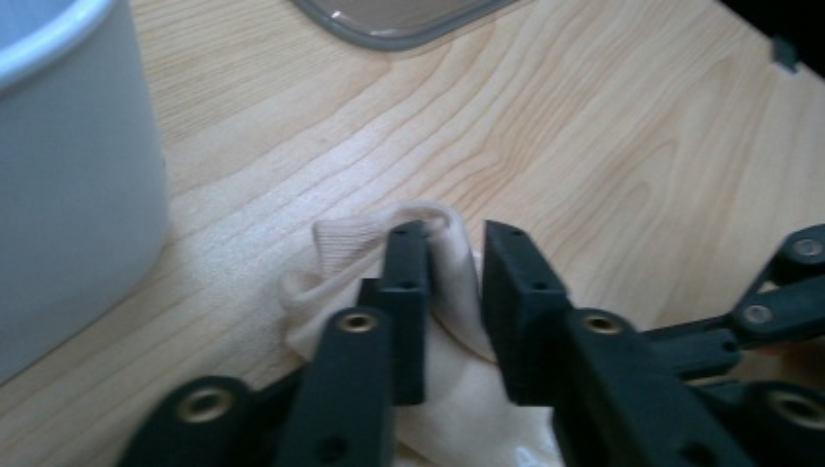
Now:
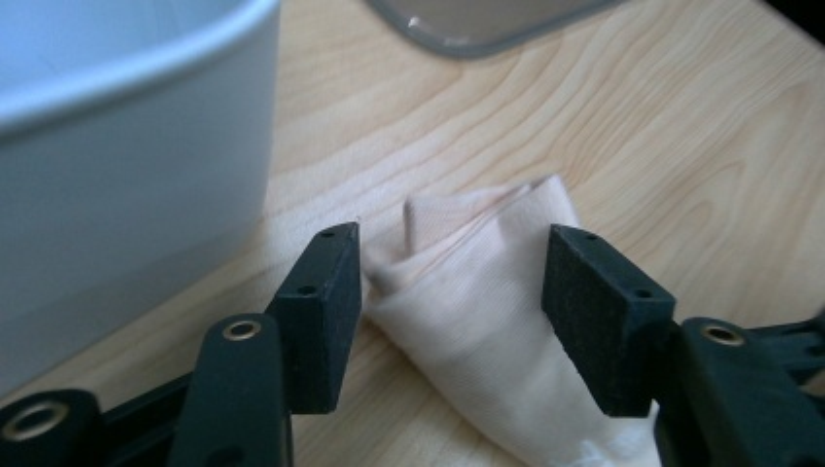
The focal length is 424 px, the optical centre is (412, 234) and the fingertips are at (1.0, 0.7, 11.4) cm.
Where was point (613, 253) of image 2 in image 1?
[530, 247]
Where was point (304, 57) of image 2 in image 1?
[214, 57]
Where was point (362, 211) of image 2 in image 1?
[286, 223]
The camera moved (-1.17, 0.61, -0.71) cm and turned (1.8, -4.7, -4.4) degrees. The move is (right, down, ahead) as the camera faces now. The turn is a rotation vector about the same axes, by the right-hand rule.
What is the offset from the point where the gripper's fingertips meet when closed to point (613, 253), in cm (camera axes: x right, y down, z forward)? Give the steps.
Same point in image 1: (530, 247)
Lens distortion: small
Corrected for the turn = (530, 247) rotated by (-1.8, 4.7, 4.4) degrees = (567, 272)
Disparity in x = 567 − 613 = -46 px
Pixels from centre = 567 − 412 = 155 px
Depth = (focal length × move right − pixels from centre × move ahead) / disparity = (424 × (-1.17) − 155 × (-0.71)) / (-46) = (-496.08 − (-110.05)) / (-46) = -386.03 / (-46) = 8.4 cm
Right of the camera = (x − centre x) × depth / focal length = (613 − 412) × 8.4 / 424 = 4.0 cm
Down from the camera = (y − centre y) × depth / focal length = (253 − 234) × 8.4 / 424 = 0.4 cm
From the fingertips = (right, down, depth) − fingertips = (4.0, 0.4, 8.4) − (1.0, 0.7, 11.4) = (3.0, -0.3, -3.0) cm
Would the fingertips close on that exact spot? maybe
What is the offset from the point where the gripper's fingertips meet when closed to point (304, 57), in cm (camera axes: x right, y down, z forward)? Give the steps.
Same point in image 1: (214, 57)
Lens distortion: small
Corrected for the turn = (214, 57) rotated by (-1.8, 4.7, 4.4) degrees = (270, 65)
Disparity in x = 270 − 304 = -34 px
Pixels from centre = 270 − 412 = -142 px
Depth = (focal length × move right − pixels from centre × move ahead) / disparity = (424 × (-1.17) − (-142) × (-0.71)) / (-34) = (-496.08 − 100.82) / (-34) = -596.9 / (-34) = 17.6 cm
Right of the camera = (x − centre x) × depth / focal length = (304 − 412) × 17.6 / 424 = -4.5 cm
Down from the camera = (y − centre y) × depth / focal length = (57 − 234) × 17.6 / 424 = -7.3 cm
From the fingertips = (right, down, depth) − fingertips = (-4.5, -7.3, 17.6) − (1.0, 0.7, 11.4) = (-5.5, -8.0, 6.2) cm
Would the fingertips close on that exact spot? no
